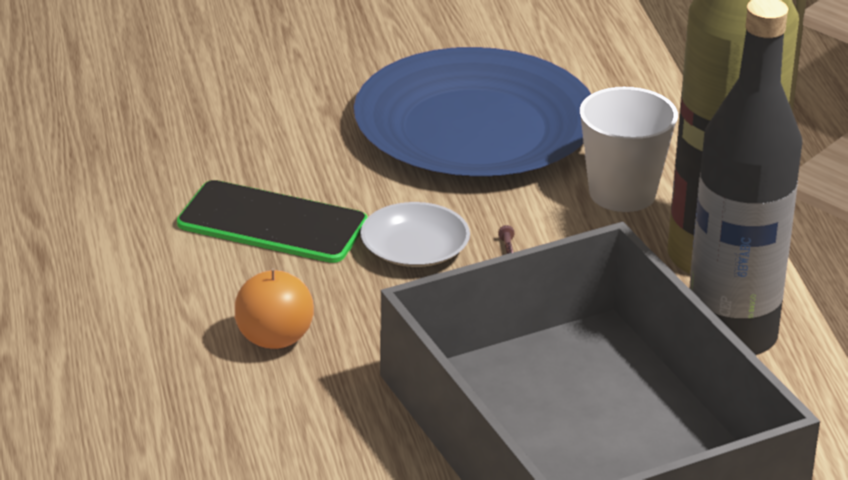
The camera sees the bolt @ (506, 237) at a depth of 2.07 m.
Measured point to point, the cup @ (626, 145) and the bolt @ (506, 237) are 0.13 m apart.
From the viewpoint of this photo, the bowl @ (415, 234) is 2.08 m away.
